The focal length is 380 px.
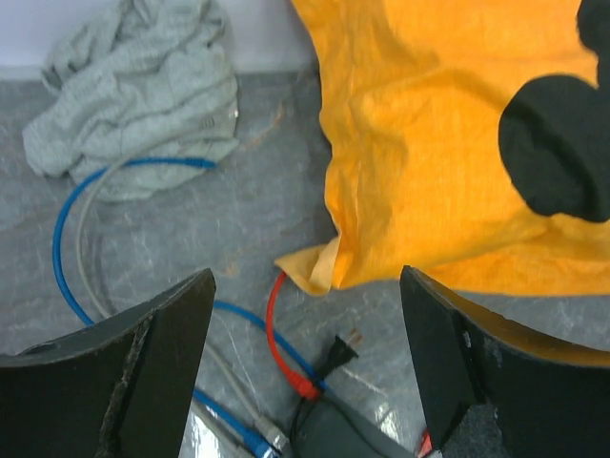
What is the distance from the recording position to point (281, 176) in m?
0.440

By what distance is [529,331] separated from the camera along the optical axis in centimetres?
8.7

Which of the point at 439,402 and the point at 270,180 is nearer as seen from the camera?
the point at 439,402

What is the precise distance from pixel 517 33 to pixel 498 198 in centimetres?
14.9

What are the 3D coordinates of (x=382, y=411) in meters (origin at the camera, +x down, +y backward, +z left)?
(0.175, -0.359, -0.070)

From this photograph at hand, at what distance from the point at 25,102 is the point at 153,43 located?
0.181 metres

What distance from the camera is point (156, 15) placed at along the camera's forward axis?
39.1 centimetres

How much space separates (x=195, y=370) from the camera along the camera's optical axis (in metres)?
0.125

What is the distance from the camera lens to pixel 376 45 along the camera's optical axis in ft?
1.148

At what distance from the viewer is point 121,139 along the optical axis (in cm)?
37.5

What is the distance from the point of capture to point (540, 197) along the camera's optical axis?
1.053 feet

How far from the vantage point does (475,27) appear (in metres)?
0.324

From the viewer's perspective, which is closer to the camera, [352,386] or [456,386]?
[456,386]

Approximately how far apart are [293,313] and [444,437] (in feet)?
0.949

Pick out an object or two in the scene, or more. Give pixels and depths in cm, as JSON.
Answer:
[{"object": "red plug", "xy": [307, 385], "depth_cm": 33.7}, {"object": "crumpled grey rag", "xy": [133, 95], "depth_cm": 38.1}, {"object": "loose two-prong black plug", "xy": [339, 354], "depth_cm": 35.9}, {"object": "orange cartoon-print cloth", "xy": [429, 153], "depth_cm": 31.8}, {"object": "blue-cabled plug", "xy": [250, 438], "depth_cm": 32.3}]

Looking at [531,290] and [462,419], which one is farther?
[531,290]

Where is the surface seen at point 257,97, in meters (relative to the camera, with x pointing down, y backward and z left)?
(-0.170, -0.478, 0.067)

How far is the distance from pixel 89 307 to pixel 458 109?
388 millimetres
